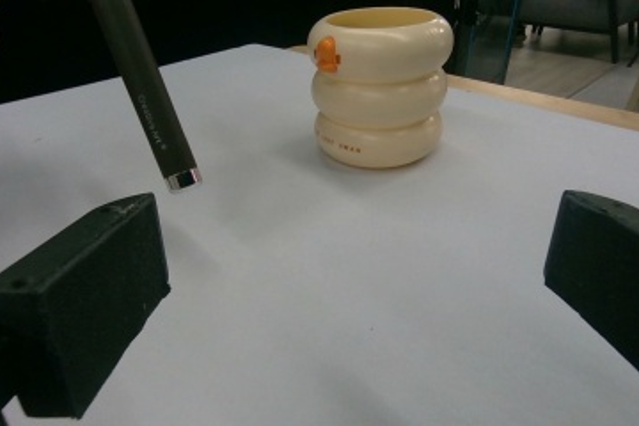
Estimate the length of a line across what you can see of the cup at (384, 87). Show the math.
Real size ≈ 9.7 cm
Edges: (311, 87), (446, 87)
Size in the image = 446 − 311 = 135 px
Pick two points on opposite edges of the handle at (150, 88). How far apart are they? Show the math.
Real size ≈ 1.8 cm
Edges: (130, 97), (164, 83)
Size in the image = √((164 − 130)² + (97 − 83)²) = 37 px
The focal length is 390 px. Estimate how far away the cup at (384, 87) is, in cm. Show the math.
Depth = focal length × real size / size in the image = 390 × 9.7 / 135 = 28.0 cm
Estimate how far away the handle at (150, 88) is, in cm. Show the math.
Depth = focal length × real size / size in the image = 390 × 1.8 / 37 = 19.0 cm
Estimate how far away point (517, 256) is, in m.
0.21
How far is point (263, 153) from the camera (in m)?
0.33
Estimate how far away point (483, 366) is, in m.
0.16
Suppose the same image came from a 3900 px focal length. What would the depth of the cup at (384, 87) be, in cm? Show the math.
Depth = focal length × real size / size in the image = 3900 × 9.7 / 135 = 280.2 cm
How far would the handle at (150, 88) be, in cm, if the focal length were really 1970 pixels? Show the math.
Depth = focal length × real size / size in the image = 1970 × 1.8 / 37 = 95.8 cm
